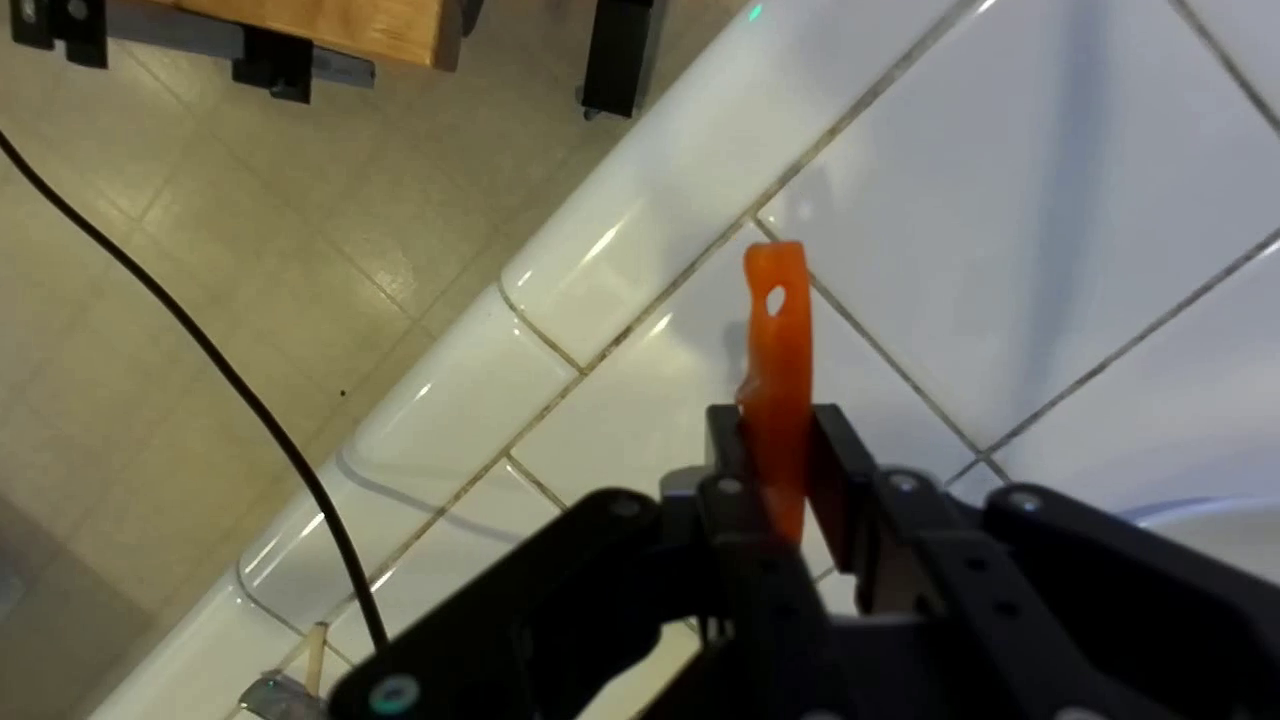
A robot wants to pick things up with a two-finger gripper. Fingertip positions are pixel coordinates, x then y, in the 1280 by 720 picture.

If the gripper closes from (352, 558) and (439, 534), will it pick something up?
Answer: Yes

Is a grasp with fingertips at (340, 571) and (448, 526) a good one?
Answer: Yes

